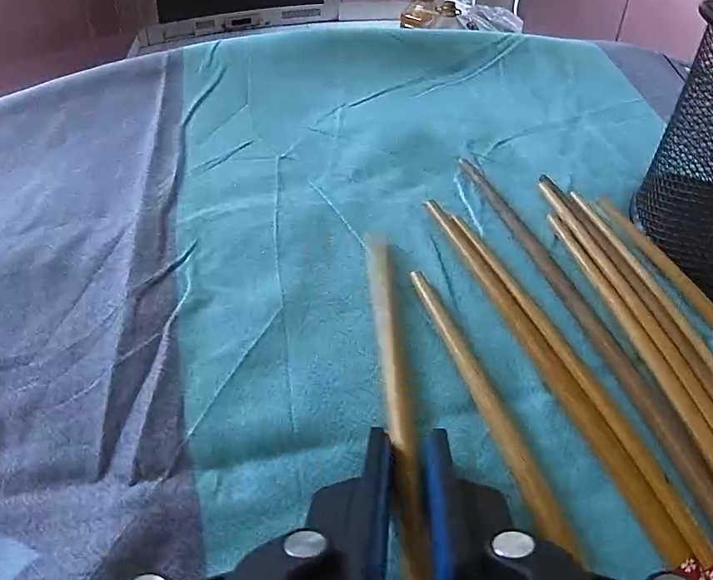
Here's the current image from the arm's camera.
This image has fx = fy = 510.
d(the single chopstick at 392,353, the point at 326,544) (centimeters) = 7.4
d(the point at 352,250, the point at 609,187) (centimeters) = 12.1
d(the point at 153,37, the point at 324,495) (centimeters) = 244.3
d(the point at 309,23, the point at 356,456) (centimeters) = 239.1
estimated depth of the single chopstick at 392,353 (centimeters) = 14.5
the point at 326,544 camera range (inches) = 3.0
